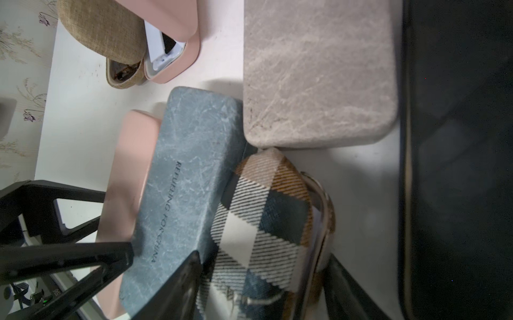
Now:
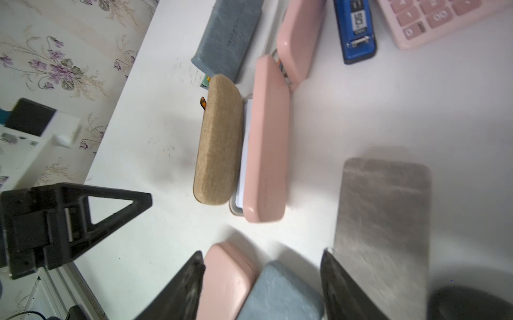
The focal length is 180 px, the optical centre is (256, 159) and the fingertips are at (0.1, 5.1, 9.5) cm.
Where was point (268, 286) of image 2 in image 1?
[174, 113]
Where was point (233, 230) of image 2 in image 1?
[158, 104]
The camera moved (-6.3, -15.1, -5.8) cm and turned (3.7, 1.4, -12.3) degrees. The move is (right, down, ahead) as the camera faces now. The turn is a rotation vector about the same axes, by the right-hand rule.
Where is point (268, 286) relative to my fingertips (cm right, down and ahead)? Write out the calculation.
In image 1: (174, 113)
Lens distortion: small
With the camera's turn undone = (174, 113) rotated by (-3.7, -1.4, 12.3) degrees = (181, 108)
Shift in y = 108 - 286 = -178 px
Pixels from centre = 108 - 159 = -51 px
Depth = (focal length * move down - pixels from centre * move ahead) / shift = (180 * (-15.1) - (-51) * (-5.8)) / (-178) = (-2718 - 295.8) / (-178) = -3013.8 / (-178) = 16.9 cm
Right of the camera ≈ 1.2 cm
Down from the camera ≈ 11.2 cm
From the fingertips = (right, down, depth) - fingertips = (1.2, 11.2, 16.9) - (0.1, 5.1, 9.5) = (1.1, 6.1, 7.4) cm
Between the fingers? no
